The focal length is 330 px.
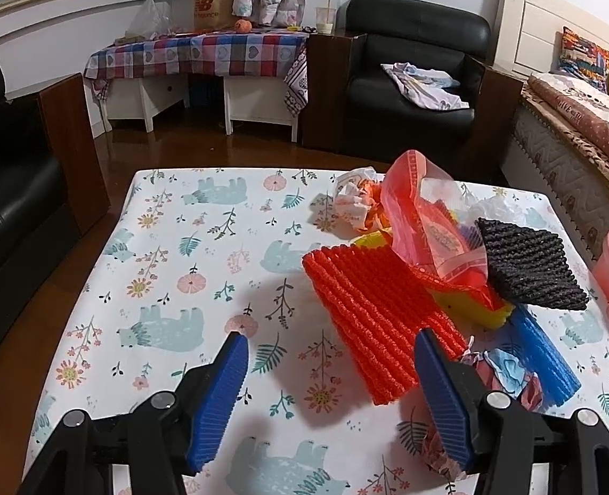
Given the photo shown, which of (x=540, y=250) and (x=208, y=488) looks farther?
(x=540, y=250)

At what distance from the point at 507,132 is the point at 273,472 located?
57.67 inches

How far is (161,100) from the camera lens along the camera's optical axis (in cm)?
167.9

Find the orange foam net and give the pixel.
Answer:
(378, 321)

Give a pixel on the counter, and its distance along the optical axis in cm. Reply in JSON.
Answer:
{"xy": [180, 284], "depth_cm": 24.7}

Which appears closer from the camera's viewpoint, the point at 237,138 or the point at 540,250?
the point at 540,250

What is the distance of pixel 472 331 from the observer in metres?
0.209

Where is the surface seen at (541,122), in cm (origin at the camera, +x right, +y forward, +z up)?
(85.3, 90.5, 46.7)

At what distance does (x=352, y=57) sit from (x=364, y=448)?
1.385m

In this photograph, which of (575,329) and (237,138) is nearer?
(575,329)

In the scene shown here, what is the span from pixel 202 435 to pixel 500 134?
4.860 ft

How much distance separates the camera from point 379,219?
0.287 meters

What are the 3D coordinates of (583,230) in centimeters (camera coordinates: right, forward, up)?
(73.8, 64.0, 4.9)

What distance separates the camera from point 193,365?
19.7 centimetres

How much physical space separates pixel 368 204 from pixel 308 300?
10.0 cm

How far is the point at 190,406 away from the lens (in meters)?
0.075

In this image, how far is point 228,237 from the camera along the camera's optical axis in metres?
0.288

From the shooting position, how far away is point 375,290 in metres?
0.172

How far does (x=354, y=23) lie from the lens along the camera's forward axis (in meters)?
1.472
